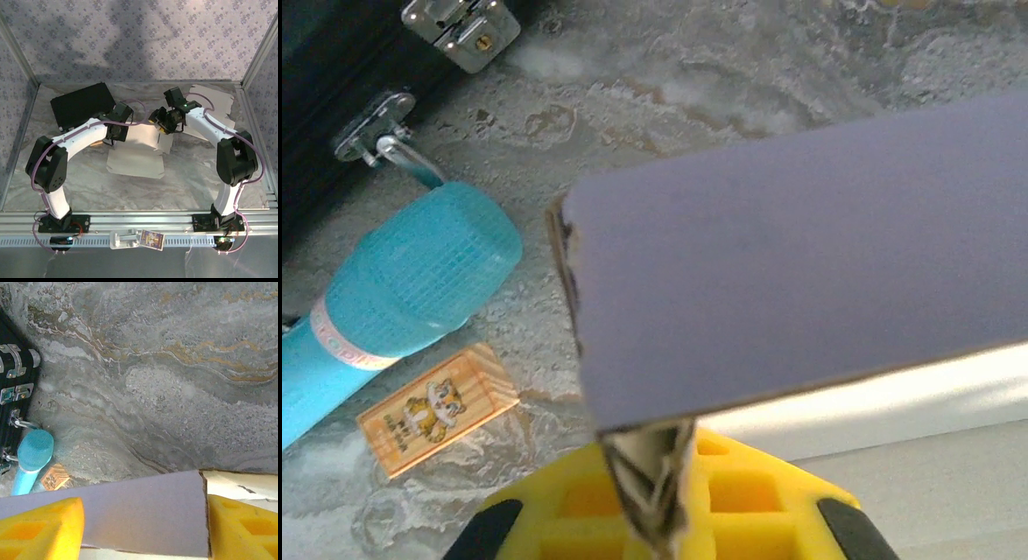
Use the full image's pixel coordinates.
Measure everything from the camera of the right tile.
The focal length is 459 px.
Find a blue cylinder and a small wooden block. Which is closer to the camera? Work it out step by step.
Blue cylinder: pixel (398, 286), depth ~ 14.8 cm
Small wooden block: pixel (437, 407), depth ~ 17.9 cm
Comparison: 14.8 < 17.9
Closer: blue cylinder
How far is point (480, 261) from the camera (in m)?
0.153
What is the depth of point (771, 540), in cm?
5.8
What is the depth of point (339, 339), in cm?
15.6
